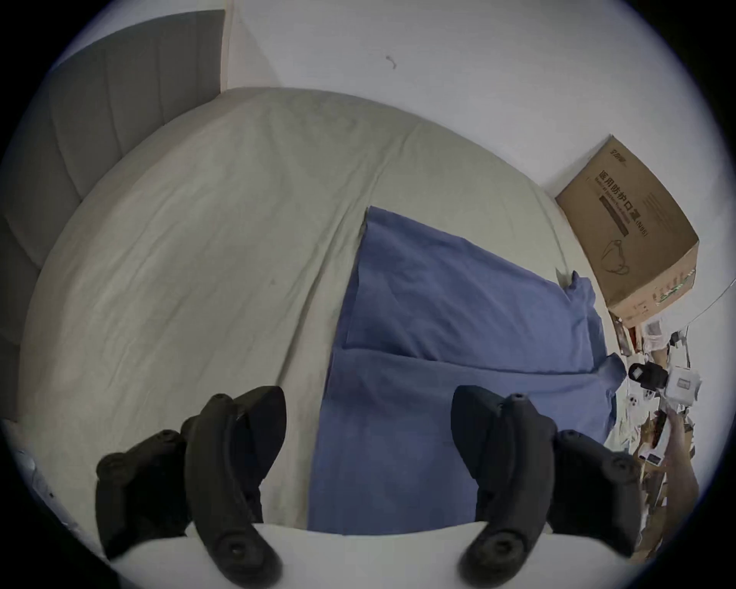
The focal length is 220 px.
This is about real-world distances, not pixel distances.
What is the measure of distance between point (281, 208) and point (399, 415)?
24.2 cm

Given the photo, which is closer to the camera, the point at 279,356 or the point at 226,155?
the point at 279,356

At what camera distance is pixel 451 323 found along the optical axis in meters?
0.215

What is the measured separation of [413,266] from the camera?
234mm

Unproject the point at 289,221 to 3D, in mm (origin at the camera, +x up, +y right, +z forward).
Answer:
(80, -85, 218)

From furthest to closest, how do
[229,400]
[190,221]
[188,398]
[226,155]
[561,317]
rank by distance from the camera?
[561,317] → [226,155] → [190,221] → [188,398] → [229,400]

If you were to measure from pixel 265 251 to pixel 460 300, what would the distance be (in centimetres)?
21.4

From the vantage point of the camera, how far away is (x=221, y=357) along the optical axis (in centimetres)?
14.4

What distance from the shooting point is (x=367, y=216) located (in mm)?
248

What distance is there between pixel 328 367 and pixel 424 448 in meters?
0.109

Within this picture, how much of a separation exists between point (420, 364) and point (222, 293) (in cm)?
18.8

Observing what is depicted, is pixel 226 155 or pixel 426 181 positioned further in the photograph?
pixel 426 181

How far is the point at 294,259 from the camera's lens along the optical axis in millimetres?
200

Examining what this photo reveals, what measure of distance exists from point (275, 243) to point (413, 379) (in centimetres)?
18.3

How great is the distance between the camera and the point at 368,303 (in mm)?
199

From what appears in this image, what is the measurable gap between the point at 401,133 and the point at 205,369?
1.888 feet

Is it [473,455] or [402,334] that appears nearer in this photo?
[473,455]

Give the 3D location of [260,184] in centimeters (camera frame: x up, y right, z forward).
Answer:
(14.2, -13.8, 23.4)

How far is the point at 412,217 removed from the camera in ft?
0.901

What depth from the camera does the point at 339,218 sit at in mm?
238

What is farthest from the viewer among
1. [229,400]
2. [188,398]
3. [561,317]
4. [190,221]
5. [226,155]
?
[561,317]

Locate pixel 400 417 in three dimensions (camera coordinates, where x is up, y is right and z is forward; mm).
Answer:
(-100, 27, 161)

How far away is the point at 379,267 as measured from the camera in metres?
0.220
